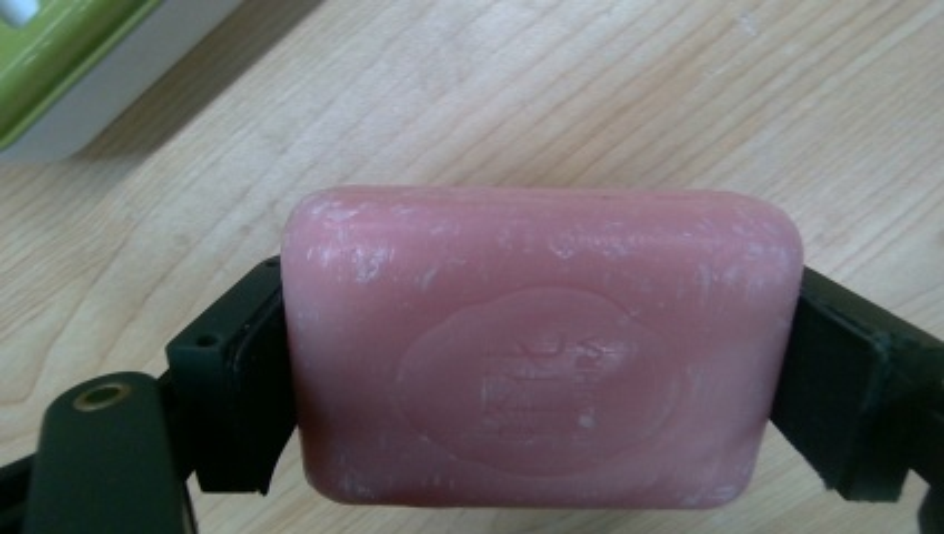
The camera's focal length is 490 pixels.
Width-wise, the pink soap bar comes in at 5.1cm.
The estimated length of the pink soap bar is 7.6cm.
